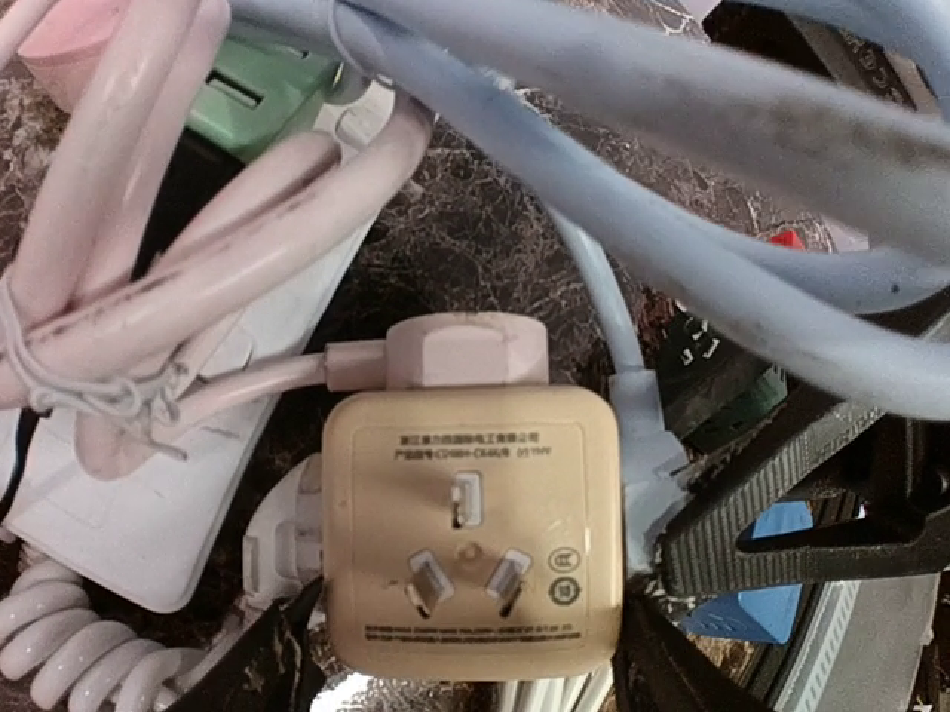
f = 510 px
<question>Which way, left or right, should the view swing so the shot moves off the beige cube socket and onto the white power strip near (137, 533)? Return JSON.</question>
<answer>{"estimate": "left"}</answer>
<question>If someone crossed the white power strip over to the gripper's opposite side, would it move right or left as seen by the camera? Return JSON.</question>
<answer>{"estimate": "right"}</answer>
